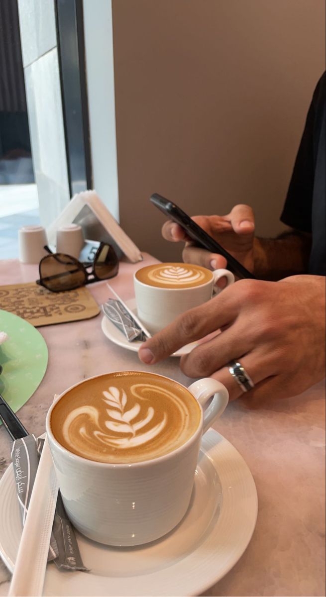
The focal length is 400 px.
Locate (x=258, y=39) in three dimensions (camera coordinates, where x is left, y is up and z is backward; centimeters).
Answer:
(-29, 79, -120)

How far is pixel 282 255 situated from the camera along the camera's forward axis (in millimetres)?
1178

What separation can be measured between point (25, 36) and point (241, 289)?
62 centimetres

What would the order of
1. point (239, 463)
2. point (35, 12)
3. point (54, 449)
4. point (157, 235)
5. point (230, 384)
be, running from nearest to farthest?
point (54, 449) < point (239, 463) < point (230, 384) < point (35, 12) < point (157, 235)

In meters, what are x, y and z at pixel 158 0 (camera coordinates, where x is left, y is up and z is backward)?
(0.01, 0.75, -1.00)

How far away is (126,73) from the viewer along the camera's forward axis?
1024 millimetres

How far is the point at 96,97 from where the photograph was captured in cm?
113

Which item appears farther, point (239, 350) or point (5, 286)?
point (5, 286)

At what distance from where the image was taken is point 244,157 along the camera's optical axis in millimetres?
1320

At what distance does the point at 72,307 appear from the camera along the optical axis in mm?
765

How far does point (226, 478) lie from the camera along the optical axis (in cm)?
35

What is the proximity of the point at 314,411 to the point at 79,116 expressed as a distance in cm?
108

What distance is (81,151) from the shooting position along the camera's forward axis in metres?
1.24

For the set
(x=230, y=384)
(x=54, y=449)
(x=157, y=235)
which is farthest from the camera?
(x=157, y=235)

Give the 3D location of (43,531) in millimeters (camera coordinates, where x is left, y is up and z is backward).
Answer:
(85, -165, -281)

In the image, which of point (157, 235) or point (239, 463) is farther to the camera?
point (157, 235)

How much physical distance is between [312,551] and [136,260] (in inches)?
32.6

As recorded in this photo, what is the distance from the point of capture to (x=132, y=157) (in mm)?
1110

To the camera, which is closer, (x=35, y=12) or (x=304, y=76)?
(x=35, y=12)

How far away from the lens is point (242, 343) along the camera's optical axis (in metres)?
0.50

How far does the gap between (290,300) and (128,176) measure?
0.72 meters

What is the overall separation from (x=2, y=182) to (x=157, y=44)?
56cm

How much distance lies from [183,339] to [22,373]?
0.74ft
